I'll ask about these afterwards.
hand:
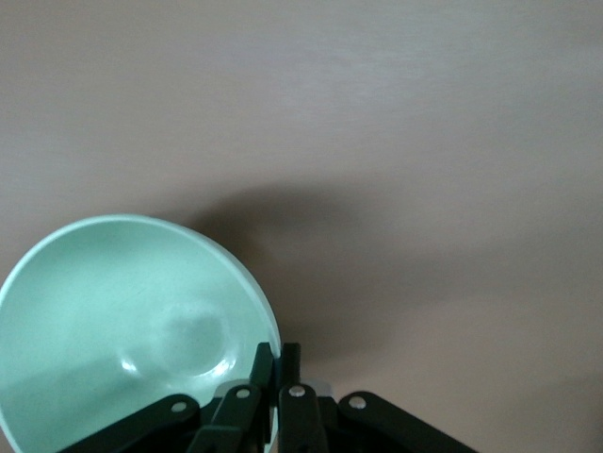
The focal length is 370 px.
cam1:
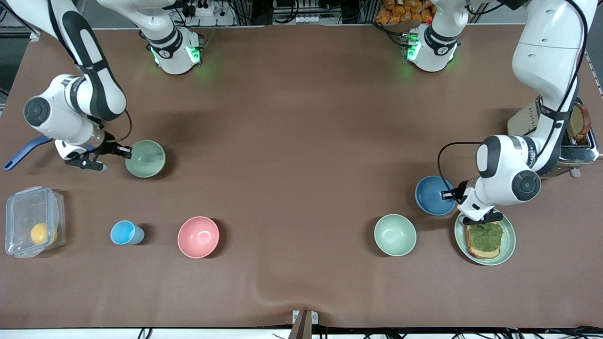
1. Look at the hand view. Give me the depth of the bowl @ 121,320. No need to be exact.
Roughly 21 centimetres
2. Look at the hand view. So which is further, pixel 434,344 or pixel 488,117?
Pixel 434,344
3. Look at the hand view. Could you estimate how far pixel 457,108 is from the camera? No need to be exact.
Roughly 20 centimetres
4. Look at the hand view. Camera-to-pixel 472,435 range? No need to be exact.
Roughly 25 centimetres
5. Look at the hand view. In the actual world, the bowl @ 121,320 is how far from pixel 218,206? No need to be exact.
Roughly 8 centimetres
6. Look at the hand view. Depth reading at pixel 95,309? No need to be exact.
Roughly 20 centimetres
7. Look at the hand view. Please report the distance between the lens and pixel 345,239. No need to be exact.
Roughly 22 centimetres
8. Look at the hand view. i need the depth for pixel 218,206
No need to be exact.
Roughly 22 centimetres
